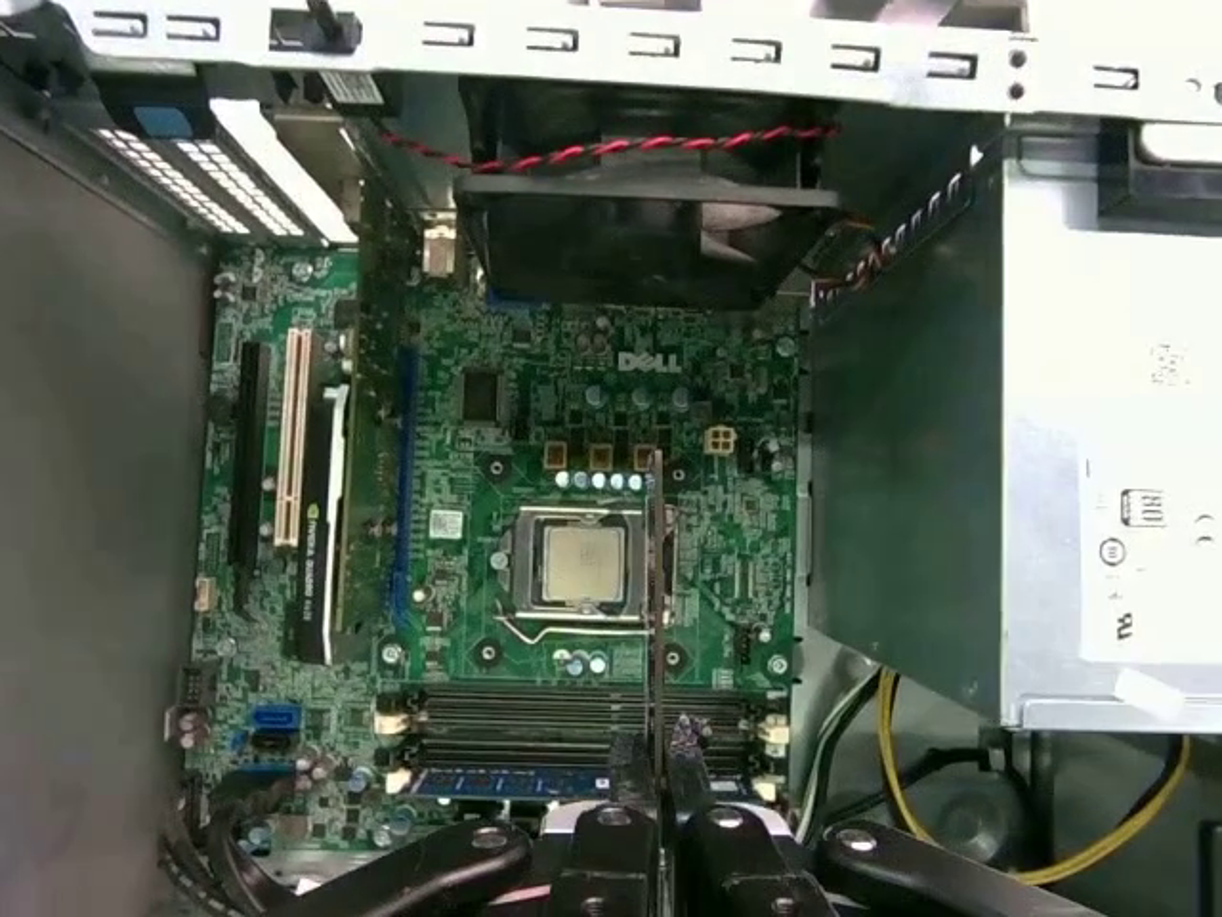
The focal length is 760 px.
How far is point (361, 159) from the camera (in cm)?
23.4
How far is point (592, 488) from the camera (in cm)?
31.3
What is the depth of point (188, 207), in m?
0.275
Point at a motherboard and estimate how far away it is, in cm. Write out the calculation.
Pixel: (434, 554)
Endpoints: (202, 519), (793, 544)
Apparent size = √((793 − 202)² + (544 − 519)²) = 592 px
Physical size ≈ 24.3 cm
Depth = focal length × physical size ÷ apparent size = 760 × 24.3 ÷ 592 = 31.2 cm
